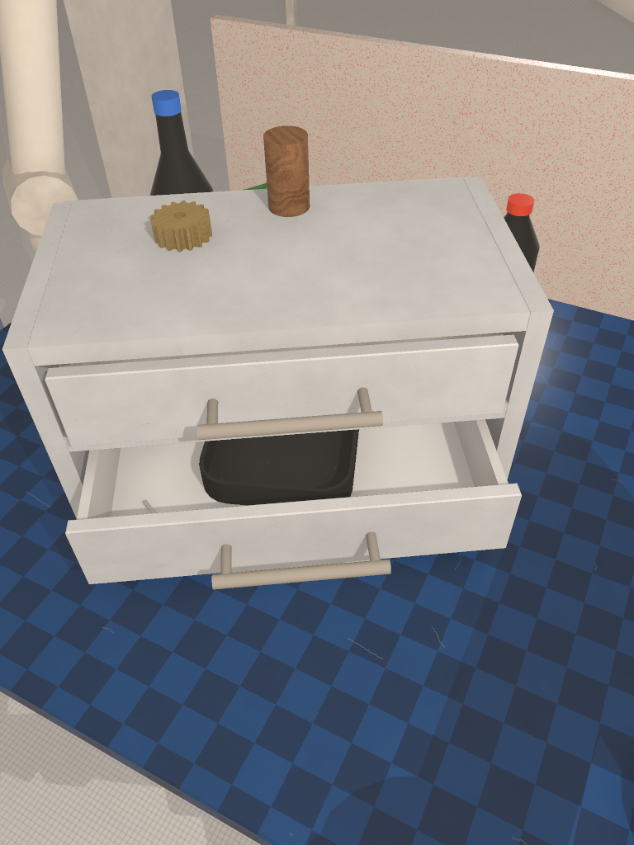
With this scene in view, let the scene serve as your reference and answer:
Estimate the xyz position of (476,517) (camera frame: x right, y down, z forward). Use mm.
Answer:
(124, 74, 544)

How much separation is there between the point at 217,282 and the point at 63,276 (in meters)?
0.122

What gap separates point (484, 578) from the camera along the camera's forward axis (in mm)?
685

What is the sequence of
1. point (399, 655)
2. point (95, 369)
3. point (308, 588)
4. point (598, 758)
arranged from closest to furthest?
point (95, 369), point (598, 758), point (399, 655), point (308, 588)

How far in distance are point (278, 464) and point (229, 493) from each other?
5.9cm

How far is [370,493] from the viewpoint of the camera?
2.031ft

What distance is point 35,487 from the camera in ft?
2.542

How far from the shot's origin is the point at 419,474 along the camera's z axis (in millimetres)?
633

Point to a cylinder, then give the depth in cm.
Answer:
(287, 170), 57.4 cm

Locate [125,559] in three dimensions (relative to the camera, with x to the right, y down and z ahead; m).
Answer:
(-0.148, 0.106, 0.542)

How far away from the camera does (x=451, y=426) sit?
0.675m

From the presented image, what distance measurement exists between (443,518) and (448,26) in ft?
13.376

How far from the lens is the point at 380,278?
53.7 centimetres

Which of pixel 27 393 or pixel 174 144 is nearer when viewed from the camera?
pixel 27 393

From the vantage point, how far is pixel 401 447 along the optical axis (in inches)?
25.85

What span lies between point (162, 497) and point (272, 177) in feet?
0.951

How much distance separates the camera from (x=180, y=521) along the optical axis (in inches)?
20.33

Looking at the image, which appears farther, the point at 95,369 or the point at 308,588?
the point at 308,588
